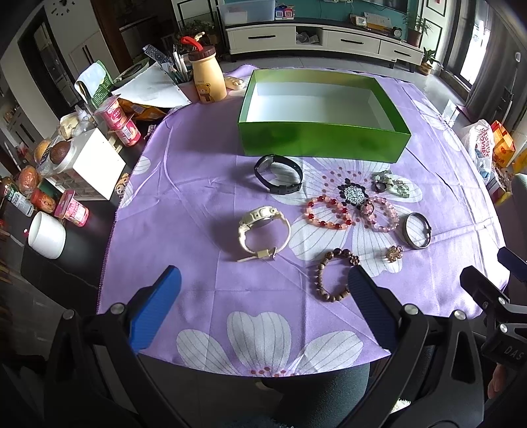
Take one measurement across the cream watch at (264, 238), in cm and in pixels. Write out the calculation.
True size ≈ 6.1 cm
Opposite edges: (264, 257), (265, 205)
Size in the image = √((265 - 264)² + (257 - 205)²) = 52 px
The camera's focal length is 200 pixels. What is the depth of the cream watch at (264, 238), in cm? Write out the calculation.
Depth = focal length × true size / size in the image = 200 × 6.1 / 52 = 23.5 cm
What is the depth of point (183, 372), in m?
0.18
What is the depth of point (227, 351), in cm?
19.5
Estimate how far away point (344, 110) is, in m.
0.38
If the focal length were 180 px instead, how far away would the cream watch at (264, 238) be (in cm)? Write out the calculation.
Depth = focal length × true size / size in the image = 180 × 6.1 / 52 = 21.1 cm
